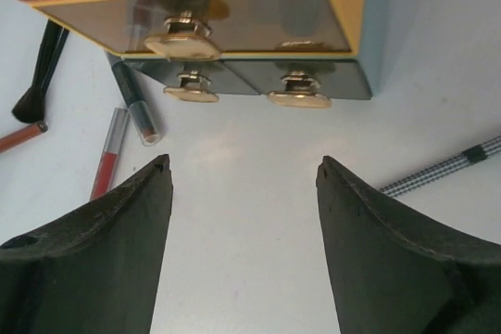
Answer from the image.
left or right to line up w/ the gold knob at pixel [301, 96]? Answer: I'm going with right.
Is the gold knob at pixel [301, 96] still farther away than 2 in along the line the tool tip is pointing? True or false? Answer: True
